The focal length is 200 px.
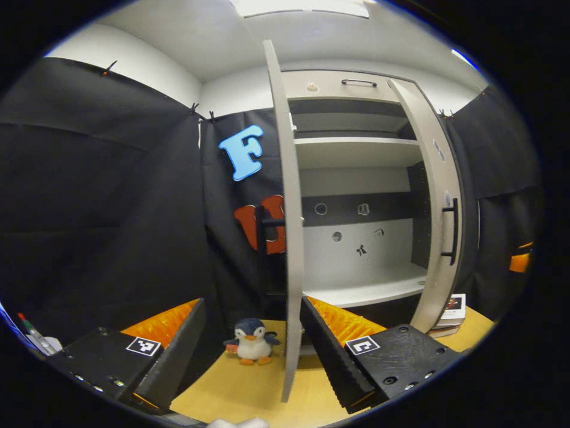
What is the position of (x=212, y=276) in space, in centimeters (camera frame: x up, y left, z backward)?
(-45.1, 44.4, -108.5)

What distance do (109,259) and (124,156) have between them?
1.528 ft

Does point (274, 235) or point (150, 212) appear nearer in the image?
point (150, 212)

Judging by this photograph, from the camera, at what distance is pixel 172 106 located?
78.4 centimetres

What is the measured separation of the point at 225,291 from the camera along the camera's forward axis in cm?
112.6

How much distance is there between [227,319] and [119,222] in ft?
3.41

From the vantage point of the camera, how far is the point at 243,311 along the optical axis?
1.14m

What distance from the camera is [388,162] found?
2.032 feet

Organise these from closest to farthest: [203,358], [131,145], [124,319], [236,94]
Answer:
[124,319] → [131,145] → [203,358] → [236,94]

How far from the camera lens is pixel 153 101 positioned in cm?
63.5

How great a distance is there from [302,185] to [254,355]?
786 millimetres

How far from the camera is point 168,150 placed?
792mm

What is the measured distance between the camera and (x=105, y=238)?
44.9 centimetres

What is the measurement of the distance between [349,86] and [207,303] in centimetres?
134.9

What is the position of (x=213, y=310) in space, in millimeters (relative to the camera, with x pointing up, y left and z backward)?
(-701, 429, -1019)

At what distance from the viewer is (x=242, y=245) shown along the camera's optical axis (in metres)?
1.13

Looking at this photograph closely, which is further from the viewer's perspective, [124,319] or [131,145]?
[131,145]

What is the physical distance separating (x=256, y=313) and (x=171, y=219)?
0.90 meters

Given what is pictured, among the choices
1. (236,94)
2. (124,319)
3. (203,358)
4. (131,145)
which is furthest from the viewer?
(236,94)

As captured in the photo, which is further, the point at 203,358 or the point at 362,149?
the point at 203,358

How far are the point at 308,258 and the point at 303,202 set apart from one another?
23.5 cm

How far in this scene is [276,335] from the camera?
2.695 ft

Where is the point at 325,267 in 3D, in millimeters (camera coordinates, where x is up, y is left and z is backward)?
(-227, -159, -693)
